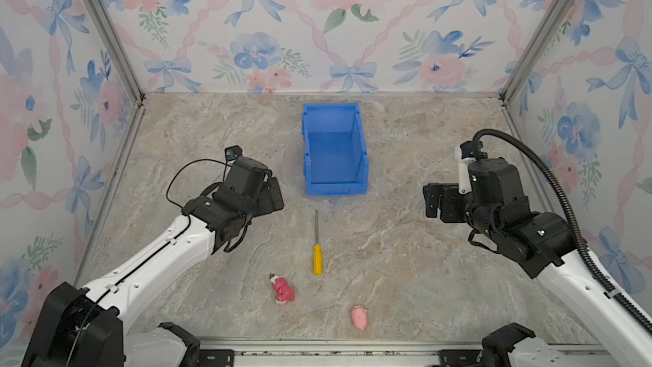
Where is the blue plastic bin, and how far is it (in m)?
(325, 133), 1.127 m
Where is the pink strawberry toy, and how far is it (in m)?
(283, 293), 0.818 m
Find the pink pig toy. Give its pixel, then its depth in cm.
(359, 314), 80.8 cm
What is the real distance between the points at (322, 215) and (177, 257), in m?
0.508
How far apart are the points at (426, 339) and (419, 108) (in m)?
0.652
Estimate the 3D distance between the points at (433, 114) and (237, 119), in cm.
59.6
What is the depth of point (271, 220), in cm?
96.0
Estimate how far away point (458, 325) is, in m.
0.811
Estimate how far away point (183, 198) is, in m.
0.999
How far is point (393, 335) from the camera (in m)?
0.802
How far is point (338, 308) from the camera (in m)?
0.832
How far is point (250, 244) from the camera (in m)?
0.918
